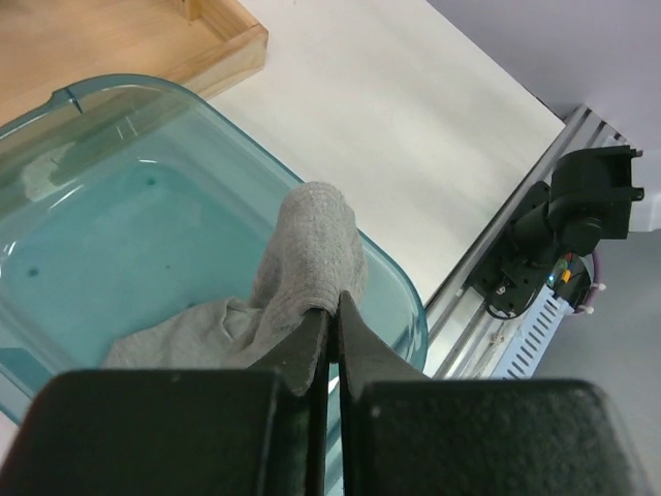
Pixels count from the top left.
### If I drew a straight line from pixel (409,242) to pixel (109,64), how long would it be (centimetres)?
Around 38 centimetres, point to point.

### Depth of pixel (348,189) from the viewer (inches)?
Depth: 18 inches.

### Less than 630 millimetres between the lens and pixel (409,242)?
Yes.

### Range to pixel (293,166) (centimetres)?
It's about 45 centimetres away.

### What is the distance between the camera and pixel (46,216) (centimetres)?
36 centimetres.

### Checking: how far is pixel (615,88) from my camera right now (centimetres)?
It's 60 centimetres away.

